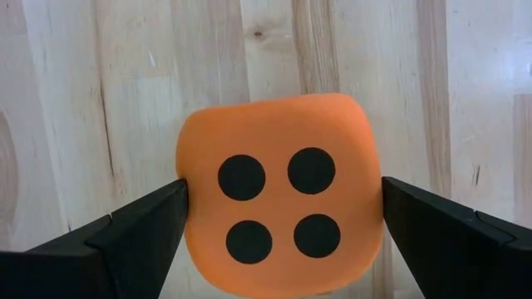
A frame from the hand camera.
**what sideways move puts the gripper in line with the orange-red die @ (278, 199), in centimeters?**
0.6 left

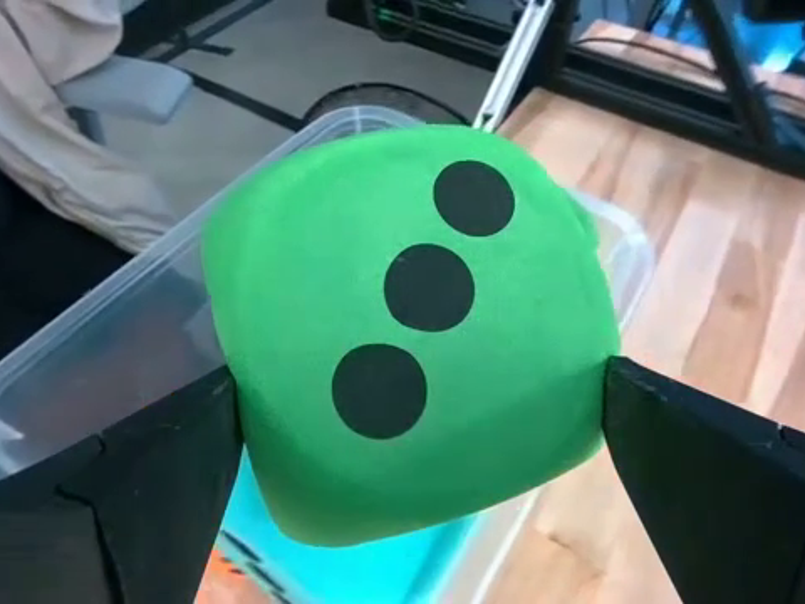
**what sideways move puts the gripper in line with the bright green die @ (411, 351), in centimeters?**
0.5 left

